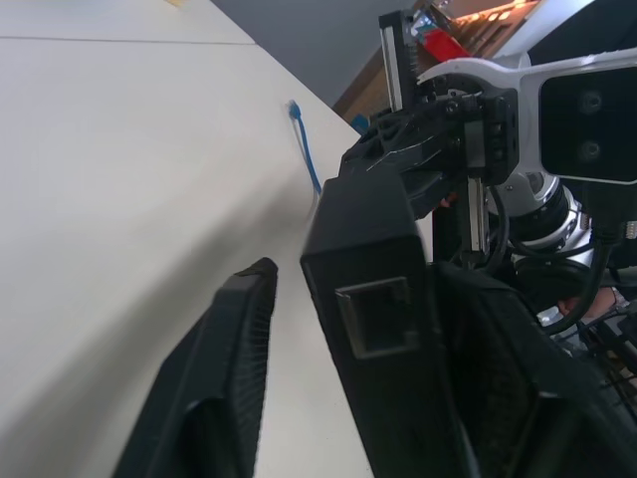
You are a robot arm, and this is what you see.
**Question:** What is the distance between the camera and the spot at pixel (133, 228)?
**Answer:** 22.8 cm

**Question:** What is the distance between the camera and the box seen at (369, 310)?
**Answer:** 8.0 cm

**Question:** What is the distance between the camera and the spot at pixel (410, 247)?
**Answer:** 7.6 cm

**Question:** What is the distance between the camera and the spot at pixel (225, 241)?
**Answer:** 27.3 cm

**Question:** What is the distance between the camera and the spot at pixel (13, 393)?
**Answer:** 14.0 cm

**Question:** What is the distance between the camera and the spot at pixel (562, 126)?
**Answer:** 14.7 cm

